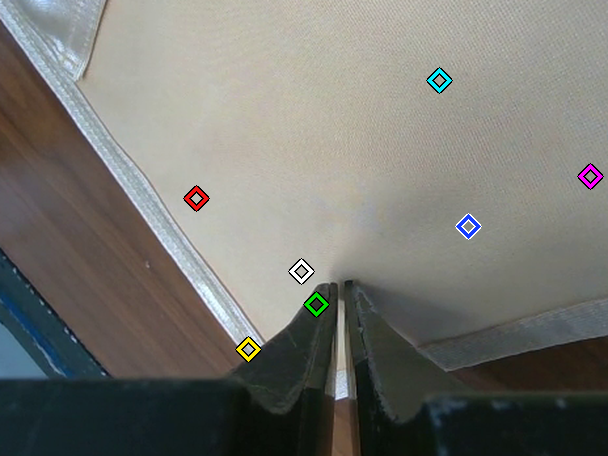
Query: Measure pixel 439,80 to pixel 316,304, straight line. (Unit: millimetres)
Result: About 60 millimetres apart.
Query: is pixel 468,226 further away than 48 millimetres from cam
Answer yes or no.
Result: yes
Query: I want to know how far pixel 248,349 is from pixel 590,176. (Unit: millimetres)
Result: Estimated: 71 millimetres.
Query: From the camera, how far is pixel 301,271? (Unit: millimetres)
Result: About 160 millimetres.
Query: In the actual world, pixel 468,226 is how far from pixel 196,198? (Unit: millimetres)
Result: approx 98 millimetres
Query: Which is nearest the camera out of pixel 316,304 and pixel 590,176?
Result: Going with pixel 590,176.
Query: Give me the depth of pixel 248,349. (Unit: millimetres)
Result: I'd estimate 95 millimetres.
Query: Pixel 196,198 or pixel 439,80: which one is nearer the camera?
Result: Pixel 439,80 is in front.
